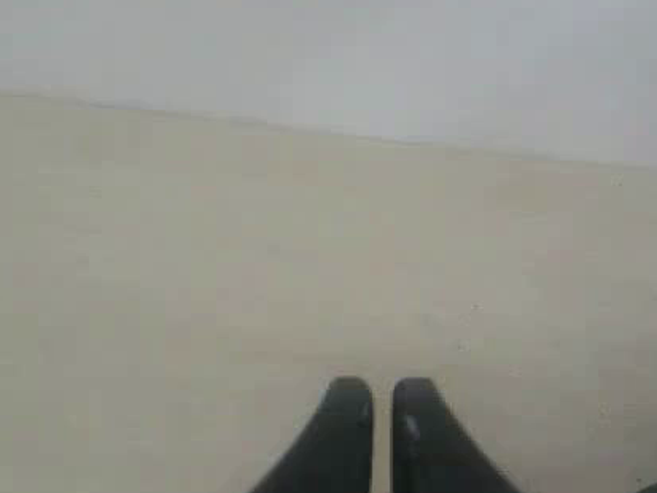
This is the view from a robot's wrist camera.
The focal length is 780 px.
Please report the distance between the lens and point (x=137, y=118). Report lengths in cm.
67.5cm.

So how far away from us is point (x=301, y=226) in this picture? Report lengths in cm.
54.0cm.

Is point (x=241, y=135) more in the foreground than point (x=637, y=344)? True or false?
False.

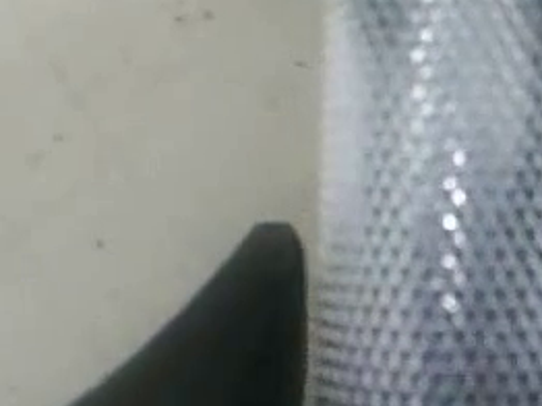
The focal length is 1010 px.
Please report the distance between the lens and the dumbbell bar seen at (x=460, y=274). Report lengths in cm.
8.4cm.

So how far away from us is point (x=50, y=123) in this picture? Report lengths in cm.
15.0cm.

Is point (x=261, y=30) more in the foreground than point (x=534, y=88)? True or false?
False.

